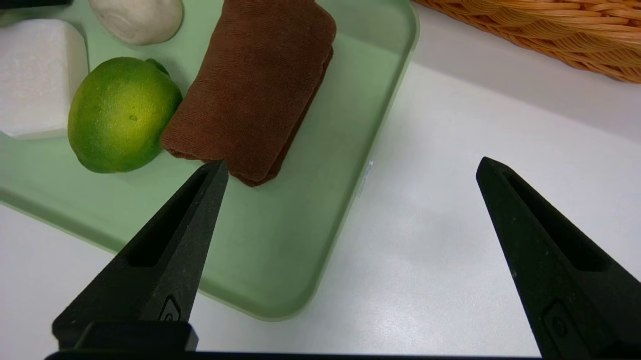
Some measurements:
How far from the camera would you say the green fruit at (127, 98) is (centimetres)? Roughly 20.2cm.
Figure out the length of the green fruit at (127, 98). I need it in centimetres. Roughly 8.1cm.
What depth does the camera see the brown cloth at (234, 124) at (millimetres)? Roughly 202mm.
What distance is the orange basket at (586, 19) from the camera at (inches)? Roughly 6.5in.
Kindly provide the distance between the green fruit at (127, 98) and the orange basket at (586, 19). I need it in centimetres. Roughly 26.2cm.
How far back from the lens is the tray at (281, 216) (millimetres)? Roughly 252mm.
